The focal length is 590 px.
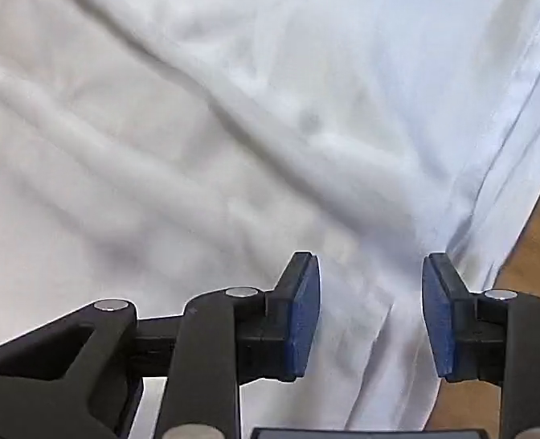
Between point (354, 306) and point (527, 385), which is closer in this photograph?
point (527, 385)

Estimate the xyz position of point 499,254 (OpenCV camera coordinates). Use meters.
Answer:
(0.084, 0.015, 0.210)

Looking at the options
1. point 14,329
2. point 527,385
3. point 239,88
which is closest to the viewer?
point 527,385

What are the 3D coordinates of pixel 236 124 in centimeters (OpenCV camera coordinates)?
(-1.3, -3.5, 22.1)

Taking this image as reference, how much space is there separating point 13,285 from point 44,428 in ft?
0.491

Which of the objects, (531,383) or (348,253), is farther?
(348,253)

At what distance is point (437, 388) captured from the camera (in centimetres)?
19.5

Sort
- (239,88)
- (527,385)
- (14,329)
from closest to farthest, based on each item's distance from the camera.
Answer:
1. (527,385)
2. (14,329)
3. (239,88)

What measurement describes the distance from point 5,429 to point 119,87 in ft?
0.592

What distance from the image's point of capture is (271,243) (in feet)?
0.680

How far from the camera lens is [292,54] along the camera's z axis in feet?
0.760

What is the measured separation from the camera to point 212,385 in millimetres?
75

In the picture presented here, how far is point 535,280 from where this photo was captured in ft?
0.688

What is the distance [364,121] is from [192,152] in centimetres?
6.6

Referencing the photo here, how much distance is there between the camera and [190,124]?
0.220 meters

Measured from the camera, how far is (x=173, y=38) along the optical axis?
0.230 m

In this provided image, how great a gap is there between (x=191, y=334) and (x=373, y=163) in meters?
0.143

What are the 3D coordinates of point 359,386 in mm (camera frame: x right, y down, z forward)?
(28, 56, 194)

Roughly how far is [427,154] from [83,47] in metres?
0.142

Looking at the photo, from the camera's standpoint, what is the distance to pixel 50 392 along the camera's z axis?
0.068 m

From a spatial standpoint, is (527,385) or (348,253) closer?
(527,385)

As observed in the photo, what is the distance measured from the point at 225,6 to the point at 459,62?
10.1 cm

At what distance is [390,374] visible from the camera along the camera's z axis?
0.642 ft
